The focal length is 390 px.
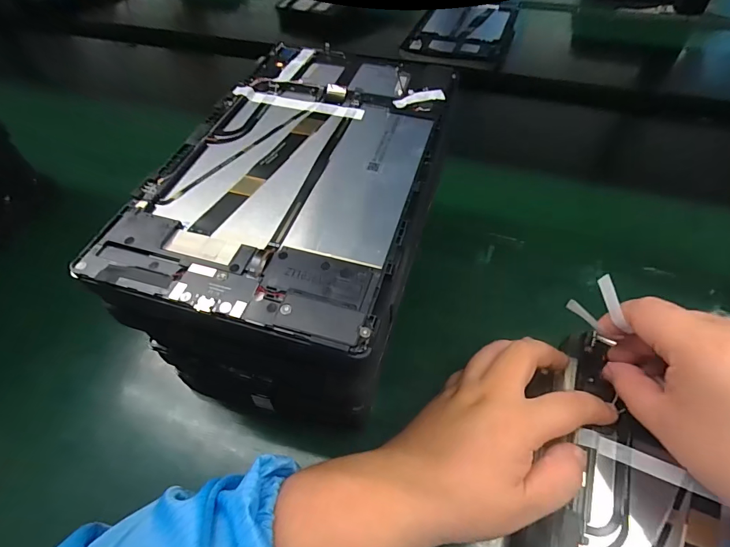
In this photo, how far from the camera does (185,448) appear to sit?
28.0 centimetres

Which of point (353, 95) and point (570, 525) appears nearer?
point (570, 525)

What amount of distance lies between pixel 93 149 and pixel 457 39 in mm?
568

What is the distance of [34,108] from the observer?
1.497ft

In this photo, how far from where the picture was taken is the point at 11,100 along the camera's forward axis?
1.396 ft

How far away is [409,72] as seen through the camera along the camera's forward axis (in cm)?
28.8

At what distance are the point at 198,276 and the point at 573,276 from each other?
0.323 meters

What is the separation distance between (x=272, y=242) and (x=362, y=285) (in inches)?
2.10

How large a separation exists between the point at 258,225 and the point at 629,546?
246 millimetres

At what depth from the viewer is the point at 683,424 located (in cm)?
18.0

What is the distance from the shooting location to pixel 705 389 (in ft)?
0.560

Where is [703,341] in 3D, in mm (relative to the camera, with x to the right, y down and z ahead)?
(149, 30, 171)

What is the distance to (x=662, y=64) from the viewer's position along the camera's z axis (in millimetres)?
772

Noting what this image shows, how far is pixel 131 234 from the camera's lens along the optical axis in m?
0.192

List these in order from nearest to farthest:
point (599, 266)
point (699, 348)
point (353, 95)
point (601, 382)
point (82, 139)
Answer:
point (699, 348), point (601, 382), point (353, 95), point (599, 266), point (82, 139)

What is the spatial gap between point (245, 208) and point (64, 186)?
400 millimetres

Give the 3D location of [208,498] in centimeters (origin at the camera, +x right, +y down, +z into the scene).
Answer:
(-8.1, 11.6, 20.2)

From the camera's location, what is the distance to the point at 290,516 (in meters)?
0.191

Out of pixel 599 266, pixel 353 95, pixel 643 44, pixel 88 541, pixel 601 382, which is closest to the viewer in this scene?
pixel 88 541

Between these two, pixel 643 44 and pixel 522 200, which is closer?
pixel 522 200

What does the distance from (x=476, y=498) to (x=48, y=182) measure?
526 millimetres

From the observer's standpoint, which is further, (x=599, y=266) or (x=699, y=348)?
(x=599, y=266)

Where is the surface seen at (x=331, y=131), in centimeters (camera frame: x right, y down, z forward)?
(-2.1, -9.1, 24.8)
